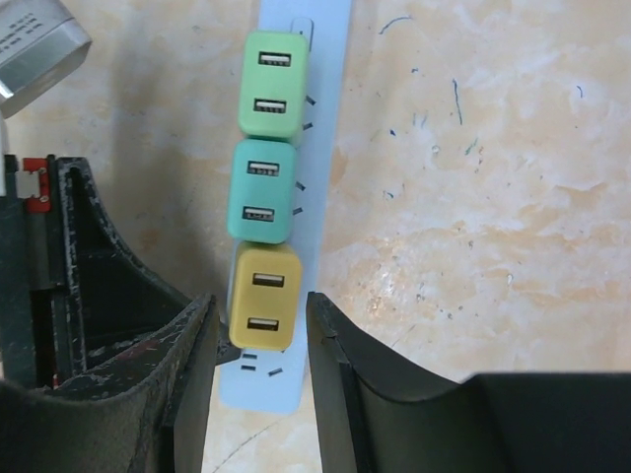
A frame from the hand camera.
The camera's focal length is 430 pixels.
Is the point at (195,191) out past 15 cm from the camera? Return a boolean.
true
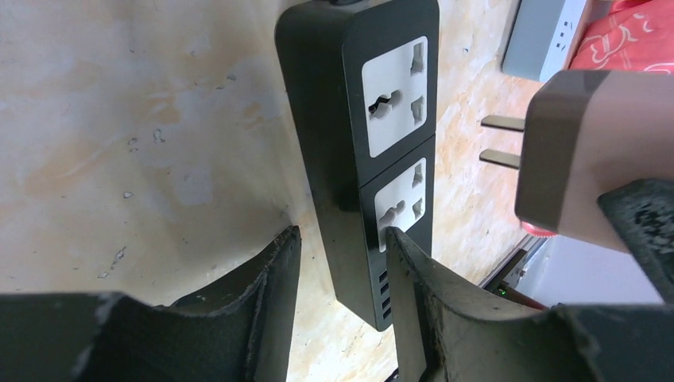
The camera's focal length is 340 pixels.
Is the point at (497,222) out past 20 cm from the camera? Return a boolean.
true
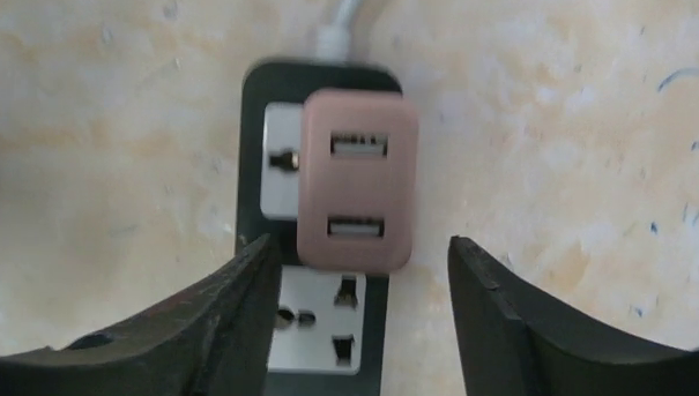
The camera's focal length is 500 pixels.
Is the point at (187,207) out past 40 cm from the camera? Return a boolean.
false
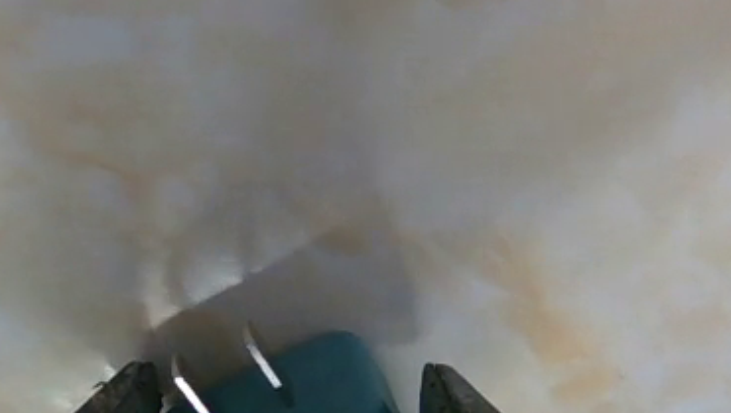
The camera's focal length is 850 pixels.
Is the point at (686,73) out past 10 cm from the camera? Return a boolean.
true
